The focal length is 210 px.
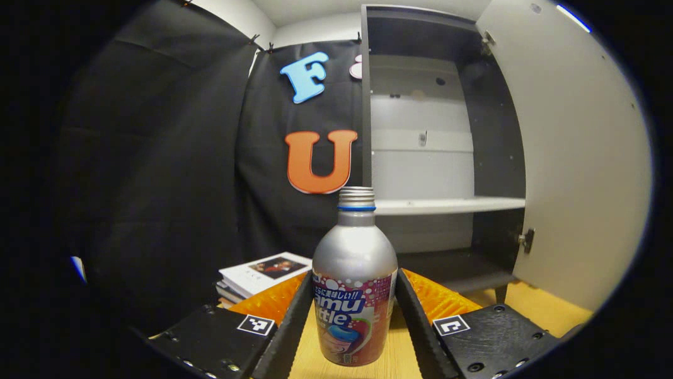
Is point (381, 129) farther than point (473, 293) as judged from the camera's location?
Yes

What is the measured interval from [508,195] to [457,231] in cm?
21.9

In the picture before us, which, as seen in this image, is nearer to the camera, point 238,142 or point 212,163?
point 212,163

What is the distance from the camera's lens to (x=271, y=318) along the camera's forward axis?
0.085m

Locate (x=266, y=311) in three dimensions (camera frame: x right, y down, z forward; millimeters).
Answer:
(-42, 78, 91)

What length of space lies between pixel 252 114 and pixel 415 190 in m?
0.795

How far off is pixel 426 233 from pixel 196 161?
2.819 ft

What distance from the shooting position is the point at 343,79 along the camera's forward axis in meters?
0.820

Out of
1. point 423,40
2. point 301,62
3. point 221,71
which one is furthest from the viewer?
point 301,62

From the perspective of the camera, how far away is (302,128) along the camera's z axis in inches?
32.21

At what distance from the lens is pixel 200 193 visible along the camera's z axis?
0.653 m

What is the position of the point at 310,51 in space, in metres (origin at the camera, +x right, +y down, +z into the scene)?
(-0.173, -0.850, 0.857)

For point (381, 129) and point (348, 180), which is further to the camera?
point (348, 180)

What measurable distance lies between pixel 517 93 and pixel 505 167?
0.209 m

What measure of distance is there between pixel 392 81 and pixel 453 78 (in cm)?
23.2

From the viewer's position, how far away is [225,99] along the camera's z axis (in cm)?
73.0

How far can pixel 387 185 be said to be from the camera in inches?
22.46

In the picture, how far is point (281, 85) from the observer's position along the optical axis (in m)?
0.847

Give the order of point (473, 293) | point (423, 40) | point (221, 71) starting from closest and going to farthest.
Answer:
point (473, 293) → point (423, 40) → point (221, 71)

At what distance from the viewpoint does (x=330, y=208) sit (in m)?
0.765

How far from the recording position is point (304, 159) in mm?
793

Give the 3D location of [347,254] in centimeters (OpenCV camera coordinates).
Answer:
(0.6, 4.2, 11.0)

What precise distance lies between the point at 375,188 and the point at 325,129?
39.4cm
